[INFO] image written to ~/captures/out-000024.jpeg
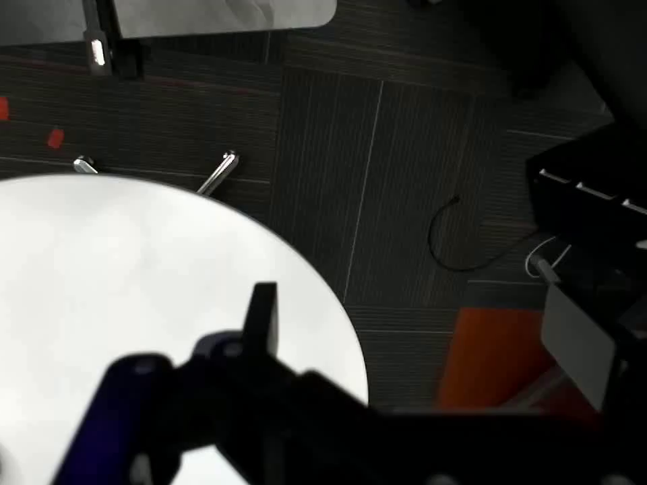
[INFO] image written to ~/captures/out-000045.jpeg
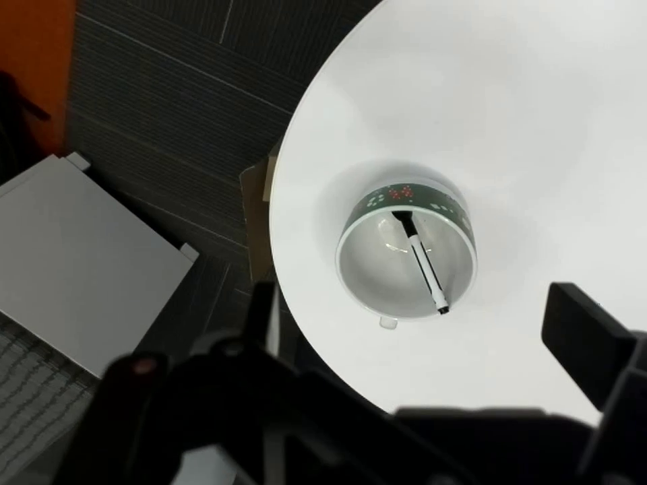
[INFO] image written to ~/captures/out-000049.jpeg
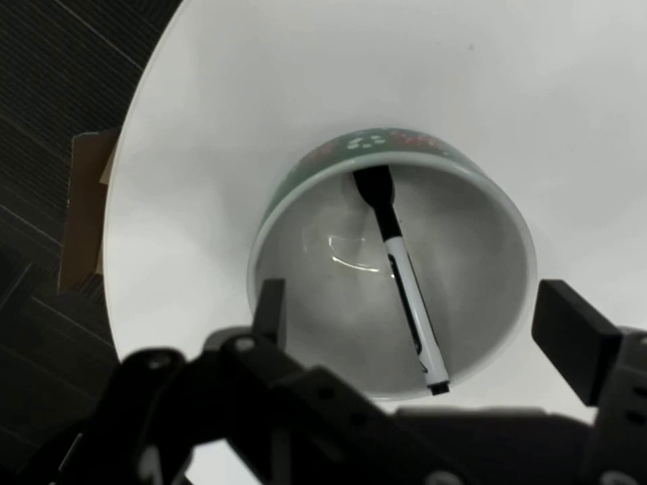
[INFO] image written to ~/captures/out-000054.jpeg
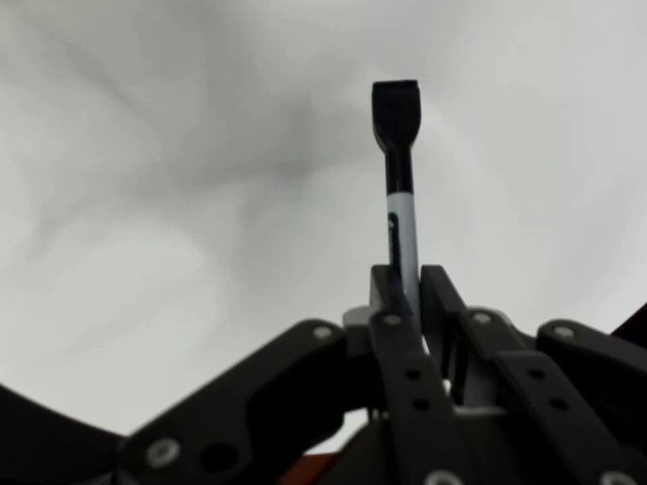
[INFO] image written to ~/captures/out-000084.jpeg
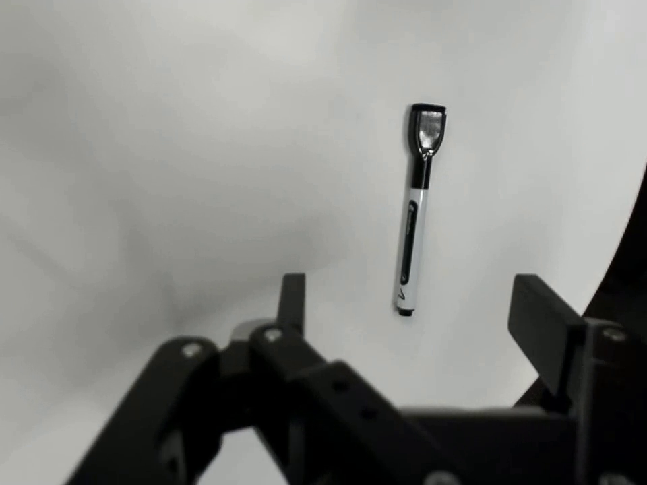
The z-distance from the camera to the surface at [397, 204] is 29 cm.
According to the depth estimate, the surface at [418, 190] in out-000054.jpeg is 31 cm from the camera.
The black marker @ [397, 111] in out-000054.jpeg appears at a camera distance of 18 cm.
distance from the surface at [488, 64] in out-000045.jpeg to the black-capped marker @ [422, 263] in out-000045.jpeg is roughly 18 cm
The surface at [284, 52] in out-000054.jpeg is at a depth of 27 cm.
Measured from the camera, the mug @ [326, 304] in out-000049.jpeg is 27 cm away.
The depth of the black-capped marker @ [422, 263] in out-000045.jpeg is 45 cm.
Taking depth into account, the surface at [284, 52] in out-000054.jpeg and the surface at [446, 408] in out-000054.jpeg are 23 cm apart.
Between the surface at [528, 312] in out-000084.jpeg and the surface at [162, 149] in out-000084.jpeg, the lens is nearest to the surface at [528, 312] in out-000084.jpeg.
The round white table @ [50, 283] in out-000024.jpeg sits 48 cm from the camera.
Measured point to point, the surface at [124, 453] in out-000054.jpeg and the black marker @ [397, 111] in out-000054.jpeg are 15 cm apart.
